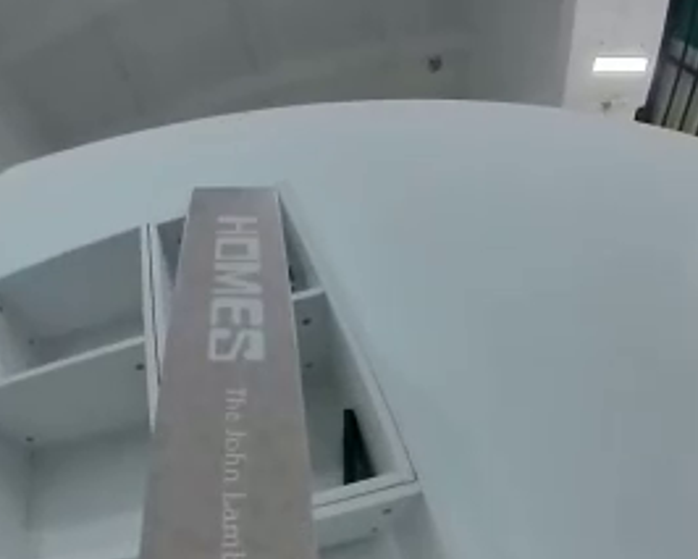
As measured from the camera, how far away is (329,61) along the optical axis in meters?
4.18

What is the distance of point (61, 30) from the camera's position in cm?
288.9

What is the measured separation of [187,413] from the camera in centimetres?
10.1

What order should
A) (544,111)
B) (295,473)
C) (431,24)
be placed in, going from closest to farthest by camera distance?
1. (295,473)
2. (544,111)
3. (431,24)

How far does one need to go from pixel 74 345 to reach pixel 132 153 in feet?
3.95

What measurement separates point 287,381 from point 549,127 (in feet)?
5.77

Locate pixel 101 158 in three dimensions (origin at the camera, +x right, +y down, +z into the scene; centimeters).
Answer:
(-115.8, -65.0, 170.8)

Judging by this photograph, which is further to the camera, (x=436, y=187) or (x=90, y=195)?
(x=90, y=195)

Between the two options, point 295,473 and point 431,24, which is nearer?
point 295,473

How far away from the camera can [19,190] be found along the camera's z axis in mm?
1661

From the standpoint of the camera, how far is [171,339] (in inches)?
4.53

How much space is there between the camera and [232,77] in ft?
12.82

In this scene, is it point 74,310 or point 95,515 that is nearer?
point 95,515

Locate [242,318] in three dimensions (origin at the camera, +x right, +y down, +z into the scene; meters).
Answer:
(-0.034, 0.012, 0.126)

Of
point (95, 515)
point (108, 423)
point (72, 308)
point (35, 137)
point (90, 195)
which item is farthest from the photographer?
point (35, 137)

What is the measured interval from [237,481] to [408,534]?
522mm

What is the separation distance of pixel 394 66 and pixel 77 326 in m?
4.56

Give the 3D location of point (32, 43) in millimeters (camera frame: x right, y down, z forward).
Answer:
(-2682, -2405, 2813)

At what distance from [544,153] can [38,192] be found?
214.2 centimetres

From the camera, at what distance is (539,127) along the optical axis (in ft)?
5.09

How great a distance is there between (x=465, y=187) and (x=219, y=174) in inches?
32.66

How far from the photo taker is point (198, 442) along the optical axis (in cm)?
9.6

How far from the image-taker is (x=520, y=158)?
1374 mm
